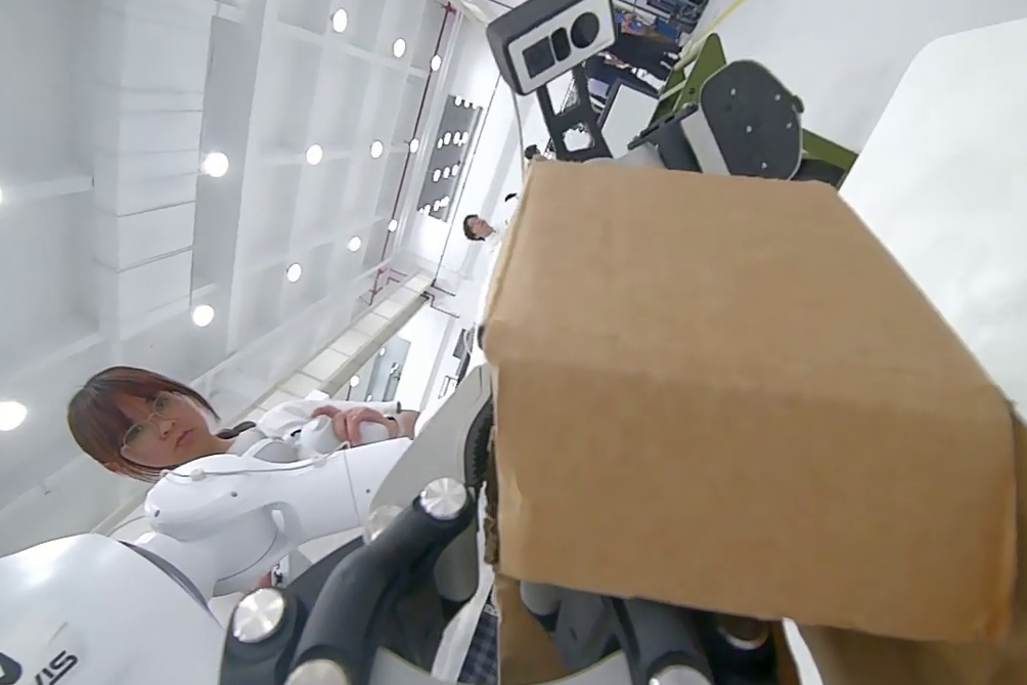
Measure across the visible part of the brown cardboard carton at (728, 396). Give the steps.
Actual size ≈ 6.9 cm
Endpoints: (496, 373), (1010, 426)
Size in the image = √((1010 - 496)² + (426 - 373)²) = 517 px
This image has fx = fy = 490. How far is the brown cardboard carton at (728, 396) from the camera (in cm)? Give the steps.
Depth = focal length · actual size / size in the image = 490 · 6.9 / 517 = 6.5 cm
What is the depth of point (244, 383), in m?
5.131
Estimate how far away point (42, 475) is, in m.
3.530
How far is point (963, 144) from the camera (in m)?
0.354
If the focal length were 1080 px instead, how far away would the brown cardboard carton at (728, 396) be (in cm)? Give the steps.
Depth = focal length · actual size / size in the image = 1080 · 6.9 / 517 = 14.4 cm
